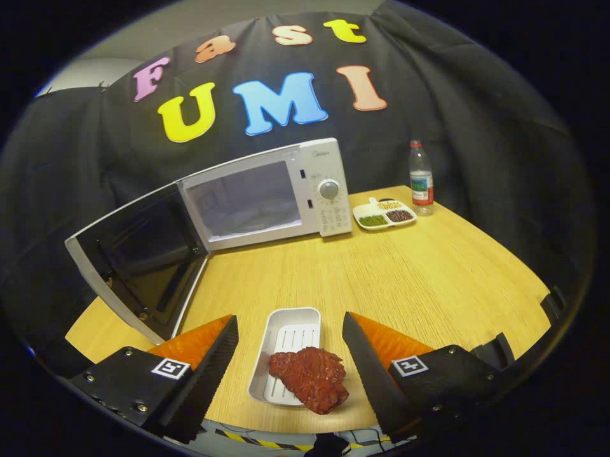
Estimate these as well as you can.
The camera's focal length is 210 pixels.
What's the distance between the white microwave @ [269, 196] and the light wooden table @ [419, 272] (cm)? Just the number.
35.3
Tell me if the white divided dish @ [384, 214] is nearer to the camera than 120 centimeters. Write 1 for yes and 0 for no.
1
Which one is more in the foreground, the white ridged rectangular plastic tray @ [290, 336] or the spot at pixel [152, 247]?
white ridged rectangular plastic tray @ [290, 336]
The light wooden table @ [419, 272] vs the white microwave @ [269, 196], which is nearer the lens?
light wooden table
